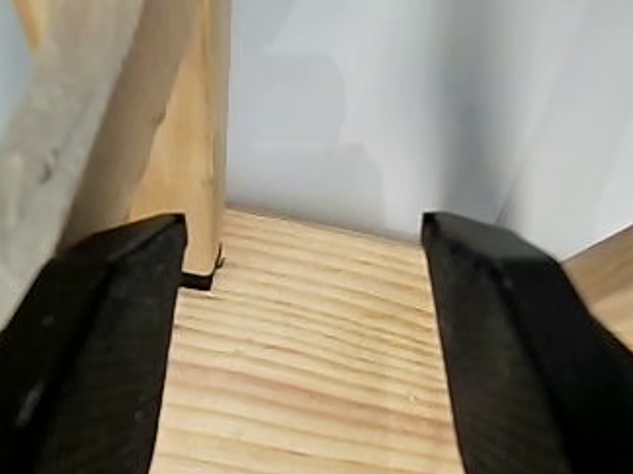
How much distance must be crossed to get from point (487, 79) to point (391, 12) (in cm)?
5.1

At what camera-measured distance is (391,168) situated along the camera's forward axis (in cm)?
23.4

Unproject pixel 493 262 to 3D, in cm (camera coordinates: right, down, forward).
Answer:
(2.3, 0.3, 7.7)

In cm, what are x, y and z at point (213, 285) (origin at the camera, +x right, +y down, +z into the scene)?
(-3.2, 1.5, 18.8)

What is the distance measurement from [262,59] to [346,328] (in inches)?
4.44

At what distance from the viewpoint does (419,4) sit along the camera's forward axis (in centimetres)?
25.4

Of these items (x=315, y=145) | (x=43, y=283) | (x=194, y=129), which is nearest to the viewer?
(x=43, y=283)

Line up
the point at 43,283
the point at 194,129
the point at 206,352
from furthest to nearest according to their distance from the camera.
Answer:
the point at 206,352 > the point at 194,129 > the point at 43,283

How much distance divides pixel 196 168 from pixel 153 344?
0.064 metres

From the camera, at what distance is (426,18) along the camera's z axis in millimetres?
254

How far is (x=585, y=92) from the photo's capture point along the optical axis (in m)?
0.263

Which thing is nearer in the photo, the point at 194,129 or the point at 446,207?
the point at 194,129

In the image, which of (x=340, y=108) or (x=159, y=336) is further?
(x=340, y=108)

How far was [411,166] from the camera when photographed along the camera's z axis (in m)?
0.236

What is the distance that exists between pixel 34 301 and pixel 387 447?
14.2 cm

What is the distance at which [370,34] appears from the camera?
9.68 inches

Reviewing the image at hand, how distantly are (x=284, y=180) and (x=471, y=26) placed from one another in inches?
4.50

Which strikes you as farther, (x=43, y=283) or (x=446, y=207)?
(x=446, y=207)

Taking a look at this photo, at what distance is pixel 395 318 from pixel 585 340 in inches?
5.22

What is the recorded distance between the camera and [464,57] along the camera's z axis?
253 millimetres

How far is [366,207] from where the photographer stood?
0.228 m

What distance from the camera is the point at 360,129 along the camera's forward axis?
0.773ft

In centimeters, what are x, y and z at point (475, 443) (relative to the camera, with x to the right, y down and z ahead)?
(2.2, 2.8, 8.3)
